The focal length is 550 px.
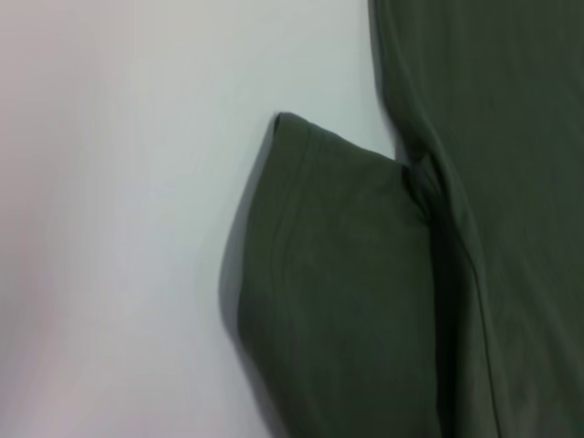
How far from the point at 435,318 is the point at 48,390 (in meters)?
0.149

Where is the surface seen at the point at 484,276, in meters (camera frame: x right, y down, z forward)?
(0.084, 0.023, 0.238)

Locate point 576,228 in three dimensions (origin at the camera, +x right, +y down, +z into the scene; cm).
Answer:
(15.4, 0.3, 29.8)

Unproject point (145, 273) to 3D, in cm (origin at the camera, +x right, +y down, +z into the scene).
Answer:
(-4.5, 1.6, 17.7)

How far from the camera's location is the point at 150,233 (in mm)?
182

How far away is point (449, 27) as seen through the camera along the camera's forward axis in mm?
299

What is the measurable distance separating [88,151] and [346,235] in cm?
10.1

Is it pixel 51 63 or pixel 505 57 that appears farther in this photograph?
pixel 505 57

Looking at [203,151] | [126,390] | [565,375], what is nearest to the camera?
[126,390]

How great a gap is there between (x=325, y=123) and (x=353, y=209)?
39mm

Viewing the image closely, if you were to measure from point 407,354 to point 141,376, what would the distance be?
0.342ft

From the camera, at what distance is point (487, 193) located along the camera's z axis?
10.47 inches

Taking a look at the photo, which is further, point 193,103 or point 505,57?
point 505,57

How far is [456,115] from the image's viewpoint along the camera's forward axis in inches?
10.82

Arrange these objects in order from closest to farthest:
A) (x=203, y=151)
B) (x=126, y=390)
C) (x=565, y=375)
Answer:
(x=126, y=390), (x=203, y=151), (x=565, y=375)

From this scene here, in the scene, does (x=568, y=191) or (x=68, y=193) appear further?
(x=568, y=191)

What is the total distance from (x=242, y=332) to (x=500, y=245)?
13.5 cm

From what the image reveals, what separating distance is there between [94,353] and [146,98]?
89mm

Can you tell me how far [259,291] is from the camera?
19.5cm

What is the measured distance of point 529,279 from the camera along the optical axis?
0.257 m

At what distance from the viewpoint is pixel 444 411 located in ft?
0.714

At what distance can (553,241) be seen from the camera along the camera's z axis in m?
0.281

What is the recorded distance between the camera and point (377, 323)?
0.216 meters
